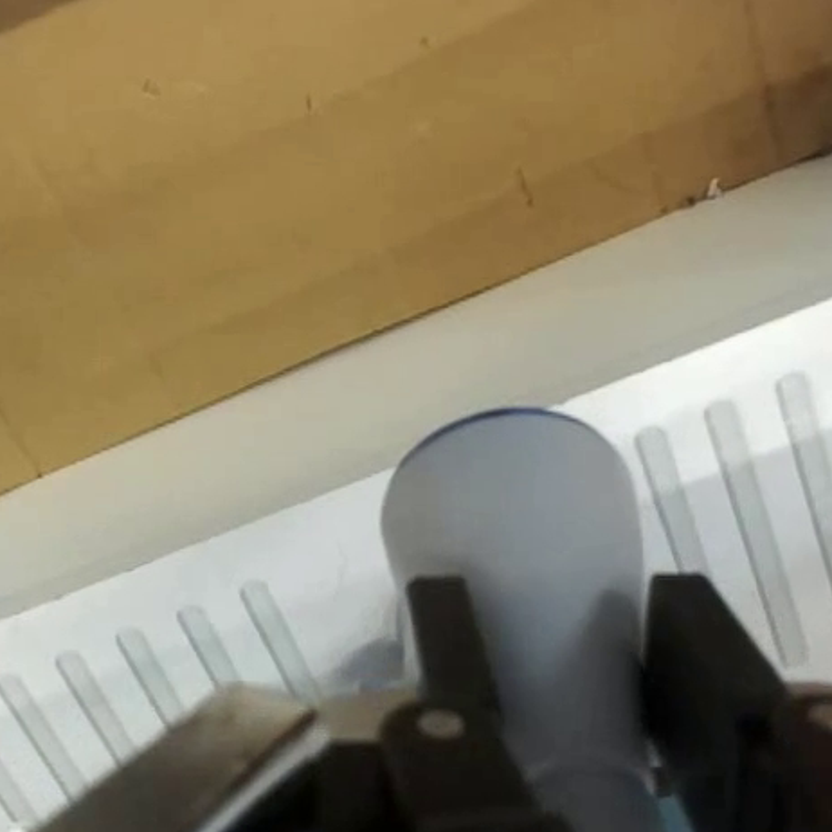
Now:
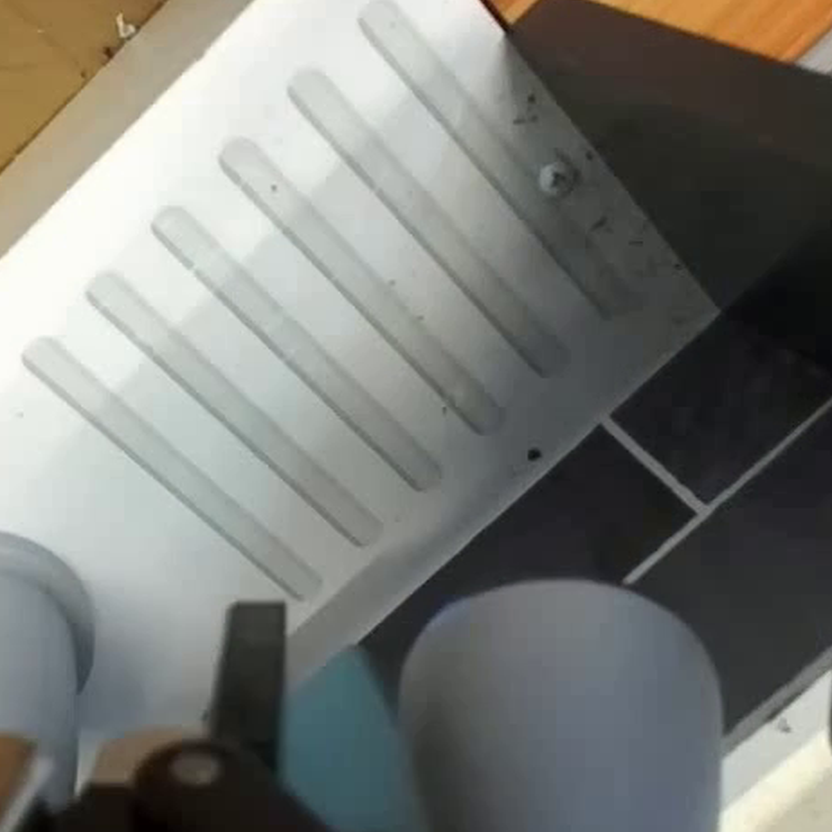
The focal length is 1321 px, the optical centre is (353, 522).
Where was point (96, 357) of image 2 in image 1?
[685, 455]
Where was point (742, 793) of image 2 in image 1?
out of view
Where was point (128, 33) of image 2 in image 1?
[714, 193]
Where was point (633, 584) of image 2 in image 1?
out of view
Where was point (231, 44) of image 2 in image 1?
out of view
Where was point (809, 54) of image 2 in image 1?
out of view
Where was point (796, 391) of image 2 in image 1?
out of view
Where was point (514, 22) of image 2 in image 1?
out of view
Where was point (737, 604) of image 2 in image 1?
out of view
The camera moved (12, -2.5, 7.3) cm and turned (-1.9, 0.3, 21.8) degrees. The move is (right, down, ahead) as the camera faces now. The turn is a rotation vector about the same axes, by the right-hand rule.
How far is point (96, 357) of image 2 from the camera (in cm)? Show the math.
In image 1: (685, 455)
Lens distortion: small
With the camera's turn undone = (685, 455) rotated by (1.9, -0.3, -21.8) degrees = (622, 295)
Disparity in x = 622 - 96 = 526 px
Pixels from centre = 622 - 353 = 269 px
Depth = (focal length × move right - pixels from centre × move ahead) / disparity = (1321 × 12 - 269 × 7.3) / 526 = (15852 - 1963.7) / 526 = 13888.3 / 526 = 26.4 cm
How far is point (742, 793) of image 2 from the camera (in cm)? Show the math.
In image 1: out of view, so can't triangulate
Depth by eye ≈ 21.7 cm
